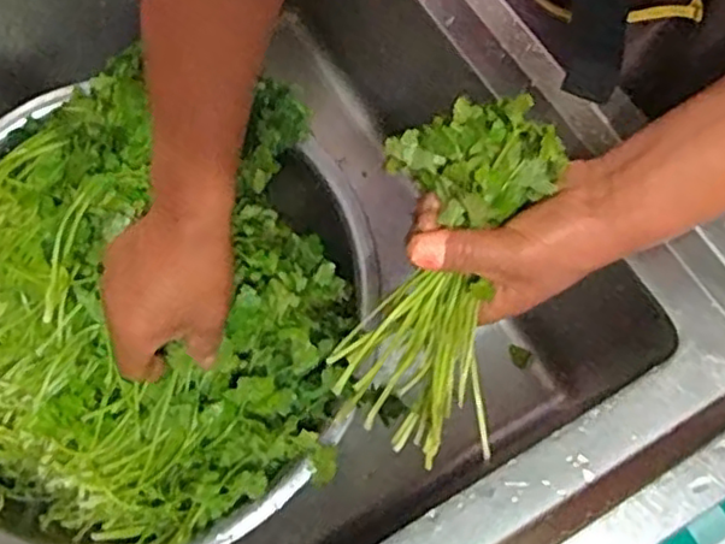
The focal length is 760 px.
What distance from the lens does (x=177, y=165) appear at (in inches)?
17.15

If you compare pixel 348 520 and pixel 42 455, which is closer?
pixel 42 455

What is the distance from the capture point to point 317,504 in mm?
674

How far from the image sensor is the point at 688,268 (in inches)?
19.58

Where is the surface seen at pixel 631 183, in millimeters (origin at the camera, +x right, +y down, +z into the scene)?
(148, -51, 432)

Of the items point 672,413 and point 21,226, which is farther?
point 21,226

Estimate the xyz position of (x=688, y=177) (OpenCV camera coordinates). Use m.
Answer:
(0.174, -0.053, 0.420)

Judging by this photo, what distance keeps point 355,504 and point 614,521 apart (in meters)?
0.274

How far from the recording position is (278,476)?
1.916 feet

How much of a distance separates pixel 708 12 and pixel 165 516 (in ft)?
1.618

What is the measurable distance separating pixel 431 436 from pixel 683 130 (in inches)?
8.74

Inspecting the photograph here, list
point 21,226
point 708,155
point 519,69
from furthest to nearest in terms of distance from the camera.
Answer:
point 21,226 > point 519,69 > point 708,155

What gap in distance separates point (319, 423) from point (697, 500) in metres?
0.269

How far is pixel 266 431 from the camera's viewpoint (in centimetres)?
57.2

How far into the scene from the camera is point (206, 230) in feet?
1.529

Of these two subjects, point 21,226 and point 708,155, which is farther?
point 21,226

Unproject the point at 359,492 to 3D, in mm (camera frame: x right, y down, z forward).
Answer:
(-5, 186, 675)

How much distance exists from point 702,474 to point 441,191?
21.3 cm

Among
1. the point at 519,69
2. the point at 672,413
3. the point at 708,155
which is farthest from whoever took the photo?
the point at 519,69

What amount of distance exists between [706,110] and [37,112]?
0.548 metres

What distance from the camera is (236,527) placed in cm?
57.2

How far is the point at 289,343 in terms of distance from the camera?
24.38 inches

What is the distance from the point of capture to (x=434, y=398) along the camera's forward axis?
0.467 m
